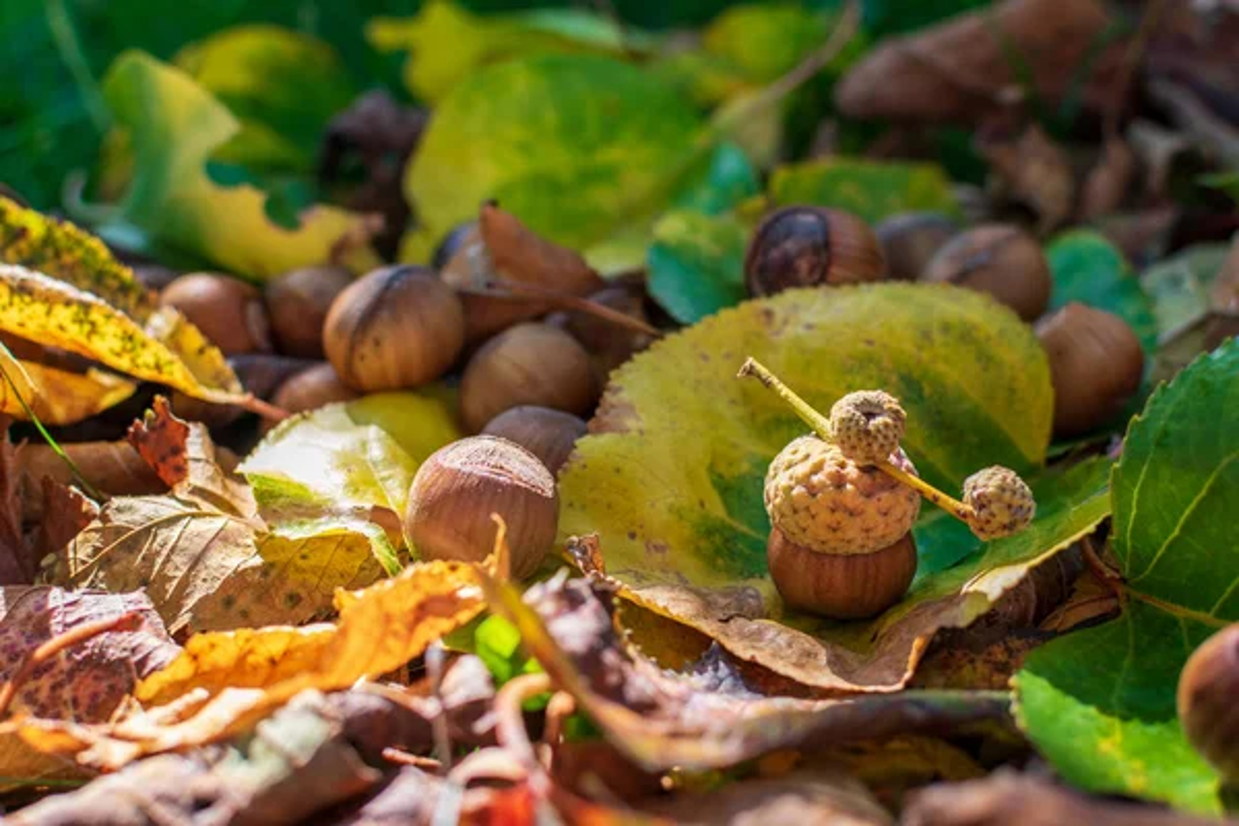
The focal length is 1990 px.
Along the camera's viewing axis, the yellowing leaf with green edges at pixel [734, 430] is 0.25 metres out.
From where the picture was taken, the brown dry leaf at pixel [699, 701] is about 0.20 metres away.
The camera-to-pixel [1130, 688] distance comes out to 0.21 metres.
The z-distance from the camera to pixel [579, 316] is 0.28 metres.
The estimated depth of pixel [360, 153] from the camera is 0.36 metres.
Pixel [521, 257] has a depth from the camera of 0.28 metres.
